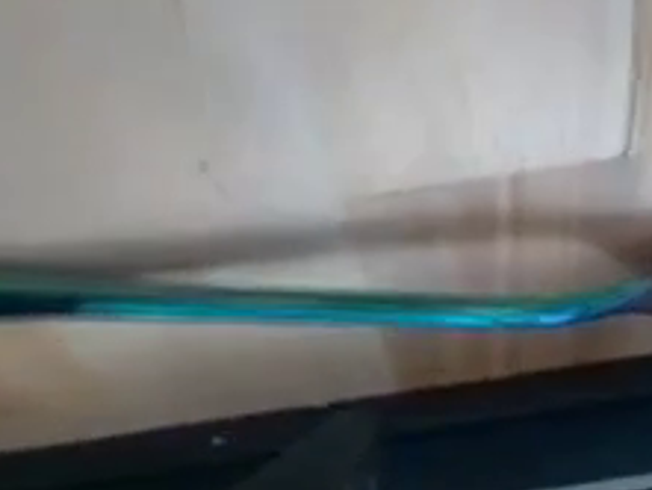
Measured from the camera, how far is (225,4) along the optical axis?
0.112 metres

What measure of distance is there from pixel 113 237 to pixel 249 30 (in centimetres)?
4.5

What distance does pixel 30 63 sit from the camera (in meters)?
0.119

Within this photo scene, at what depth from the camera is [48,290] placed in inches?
5.70

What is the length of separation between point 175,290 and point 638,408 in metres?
0.088

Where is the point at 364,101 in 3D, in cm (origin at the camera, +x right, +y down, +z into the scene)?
(0.5, -1.8, 12.4)

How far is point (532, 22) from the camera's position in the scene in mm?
113

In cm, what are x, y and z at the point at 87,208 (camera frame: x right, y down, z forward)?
(-3.3, -0.5, 14.0)

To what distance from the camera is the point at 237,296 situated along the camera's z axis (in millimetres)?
147

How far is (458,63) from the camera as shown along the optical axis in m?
0.119

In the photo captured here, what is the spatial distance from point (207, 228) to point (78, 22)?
0.040 meters

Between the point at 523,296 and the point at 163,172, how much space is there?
0.204ft

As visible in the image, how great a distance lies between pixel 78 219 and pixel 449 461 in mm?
81

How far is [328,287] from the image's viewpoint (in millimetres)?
158

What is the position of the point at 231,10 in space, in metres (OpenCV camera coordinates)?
(-0.010, -0.026, 0.112)

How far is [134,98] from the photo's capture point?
123 mm

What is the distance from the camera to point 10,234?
0.476 ft
